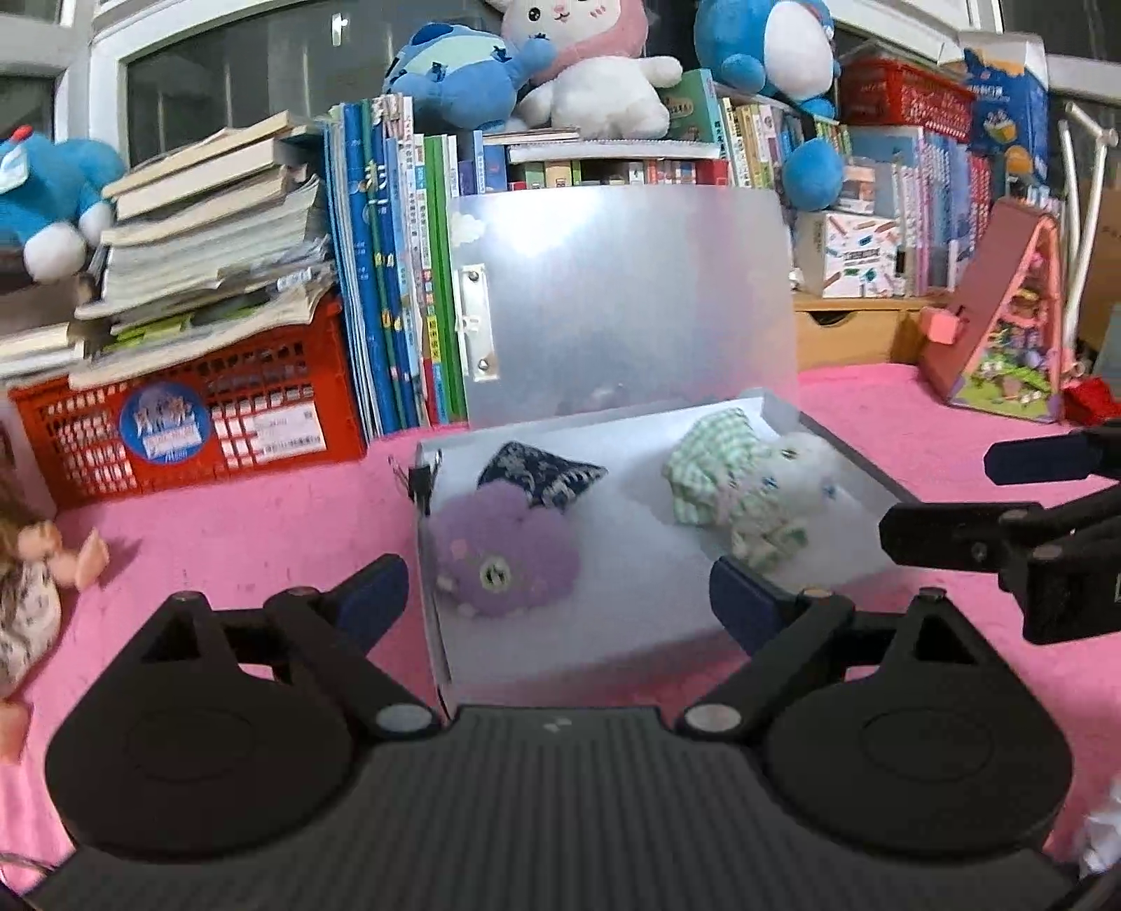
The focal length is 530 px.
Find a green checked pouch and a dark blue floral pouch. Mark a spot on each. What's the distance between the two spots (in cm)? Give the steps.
Green checked pouch: at (728, 483), depth ~ 28.8 cm
Dark blue floral pouch: at (542, 474), depth ~ 33.1 cm
Gap in the image plane ~ 10.7 cm
Depth gap = 33.1 - 28.8 = 4.3 cm
Straight-line distance = sqrt(gap in the image plane**2 + depth gap**2) = sqrt(10.7**2 + 4.3**2) = 11.5 cm
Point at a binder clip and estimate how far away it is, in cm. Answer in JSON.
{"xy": [419, 477], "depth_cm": 32.6}
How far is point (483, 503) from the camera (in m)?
0.280
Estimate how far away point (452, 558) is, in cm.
26.0
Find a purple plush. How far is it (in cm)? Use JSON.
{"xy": [501, 553], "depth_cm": 26.2}
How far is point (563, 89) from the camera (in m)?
0.439
